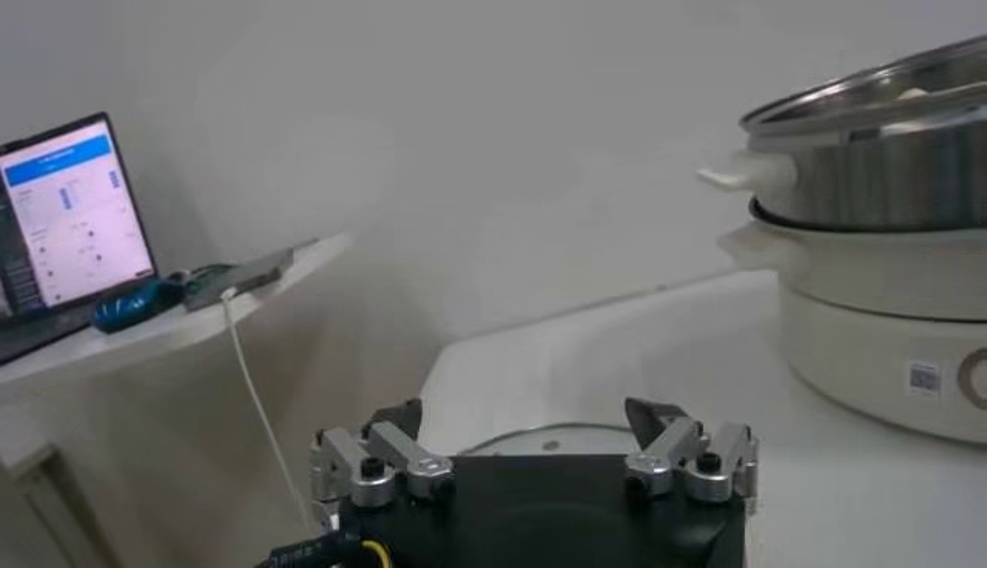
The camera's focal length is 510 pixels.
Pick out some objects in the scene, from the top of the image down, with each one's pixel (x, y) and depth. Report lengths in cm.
1. white electric steamer pot: [869, 202]; 29.4 cm
2. laptop: [73, 233]; 70.4 cm
3. gray electronic device: [269, 269]; 45.2 cm
4. blue computer mouse: [119, 311]; 45.2 cm

